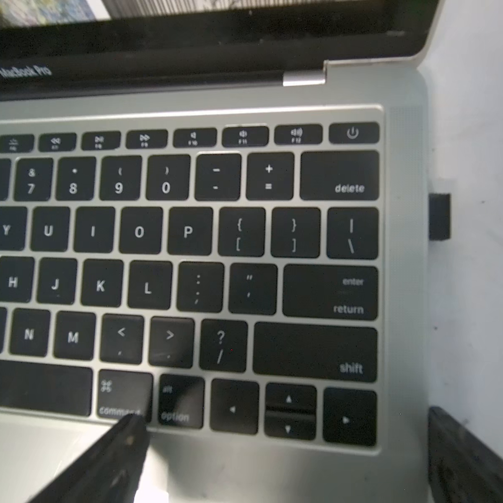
(1) quick one: wrist camera frame, up or down for the fingers to point at the wireless mouse receiver at (440, 216)
Reply in plain English.
Solution: Nudge it up.
(2) how much do we shift the wrist sideways to center the fingers on the wireless mouse receiver at (440, 216)
Report lengths in cm. Round it. Reply in plain English.
Solution: For the wireless mouse receiver at (440, 216): 6 cm to the right.
(3) What distance along the pointing axis separates the jaws from the wireless mouse receiver at (440, 216) (cm)? Round it. Reply in plain English.
Solution: Close to 3 cm.
